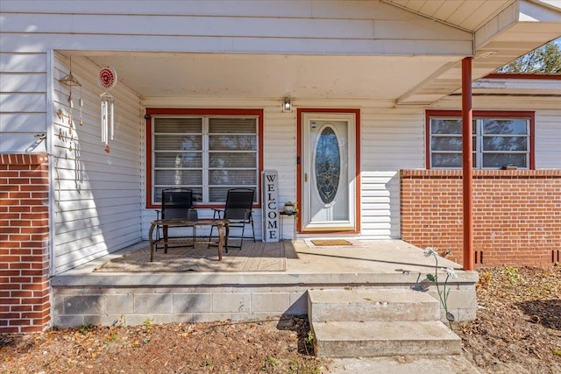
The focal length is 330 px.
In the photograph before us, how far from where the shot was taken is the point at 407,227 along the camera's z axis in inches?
203

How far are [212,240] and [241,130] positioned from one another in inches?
69.6

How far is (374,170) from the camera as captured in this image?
17.3 feet

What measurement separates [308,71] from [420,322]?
2908 mm

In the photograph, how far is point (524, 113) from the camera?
5.45m

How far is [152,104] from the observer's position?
514 cm

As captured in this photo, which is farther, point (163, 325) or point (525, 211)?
point (525, 211)

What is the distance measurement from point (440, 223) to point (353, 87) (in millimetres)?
2505

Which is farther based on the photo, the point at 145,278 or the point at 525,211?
the point at 525,211

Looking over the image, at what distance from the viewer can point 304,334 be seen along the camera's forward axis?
9.97 ft

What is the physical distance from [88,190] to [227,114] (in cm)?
228

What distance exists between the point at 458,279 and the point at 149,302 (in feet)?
10.1

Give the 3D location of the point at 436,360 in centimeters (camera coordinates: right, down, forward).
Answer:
(123, 136, 261)

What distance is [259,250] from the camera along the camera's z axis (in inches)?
174

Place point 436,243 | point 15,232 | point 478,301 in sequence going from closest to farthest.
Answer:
point 15,232
point 478,301
point 436,243

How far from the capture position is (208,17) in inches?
128

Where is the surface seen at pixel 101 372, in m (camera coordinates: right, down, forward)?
(-1.38, 1.43, 2.56)

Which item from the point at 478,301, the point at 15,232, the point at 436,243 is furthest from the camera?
the point at 436,243

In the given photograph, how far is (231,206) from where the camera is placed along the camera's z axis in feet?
16.1

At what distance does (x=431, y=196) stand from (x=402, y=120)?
1.28 metres

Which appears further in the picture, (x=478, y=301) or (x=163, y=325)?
(x=478, y=301)

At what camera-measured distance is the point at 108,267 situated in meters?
3.45

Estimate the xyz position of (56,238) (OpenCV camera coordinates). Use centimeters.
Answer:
(-214, 49, 318)
